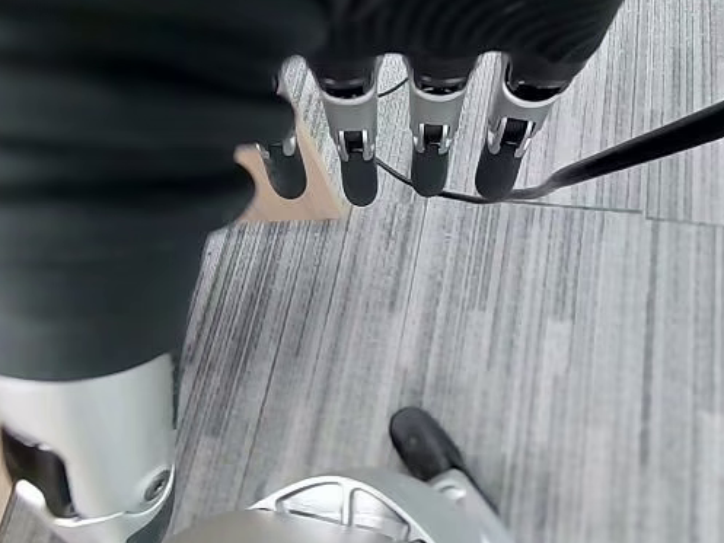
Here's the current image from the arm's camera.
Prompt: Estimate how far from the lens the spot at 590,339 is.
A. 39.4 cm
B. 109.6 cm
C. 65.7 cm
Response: C

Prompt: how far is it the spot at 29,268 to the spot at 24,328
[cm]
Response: 1.0 cm

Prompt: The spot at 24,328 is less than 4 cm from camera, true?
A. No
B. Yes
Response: A

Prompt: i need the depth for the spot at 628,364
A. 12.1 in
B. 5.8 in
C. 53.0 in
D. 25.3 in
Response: D

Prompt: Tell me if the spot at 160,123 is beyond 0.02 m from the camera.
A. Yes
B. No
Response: A

